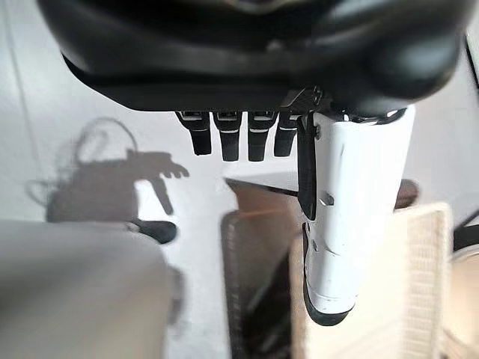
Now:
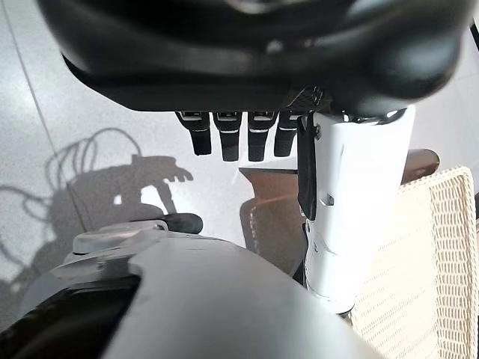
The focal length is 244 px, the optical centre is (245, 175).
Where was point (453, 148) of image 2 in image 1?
[441, 177]
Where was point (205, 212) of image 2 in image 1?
[184, 219]
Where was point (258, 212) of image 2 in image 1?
[239, 225]
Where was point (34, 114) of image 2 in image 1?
[17, 105]
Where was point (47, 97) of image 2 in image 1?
[34, 90]
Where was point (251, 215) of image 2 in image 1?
[231, 227]
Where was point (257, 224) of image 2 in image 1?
[237, 237]
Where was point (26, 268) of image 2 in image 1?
out of view
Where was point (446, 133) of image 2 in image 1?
[435, 161]
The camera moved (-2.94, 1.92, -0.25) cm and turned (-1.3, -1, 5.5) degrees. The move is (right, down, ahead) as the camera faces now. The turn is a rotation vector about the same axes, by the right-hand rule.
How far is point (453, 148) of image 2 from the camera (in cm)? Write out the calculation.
In image 1: (441, 177)
Lens distortion: small
Without the rotation = (441, 177) rotated by (1.3, 1, -5.5) degrees = (447, 152)
Disparity in x = 447 − 453 = -6 px, too small to triangulate
Estimated depth ≈ 120.8 cm
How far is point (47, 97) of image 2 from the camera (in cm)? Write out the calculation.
In image 1: (34, 90)
Lens distortion: small
Without the rotation = (34, 90) rotated by (1.3, 1, -5.5) degrees = (33, 105)
Disparity in x = 33 − 47 = -14 px
Pixels from centre = 33 − 245 = -212 px
Depth = (focal length × move right − pixels from centre × move ahead) ÷ disparity = (244 × (-2.94) − (-212) × (-0.25)) ÷ (-14) = (-717.36 − 53) ÷ (-14) = -770.36 ÷ (-14) = 55.0 cm
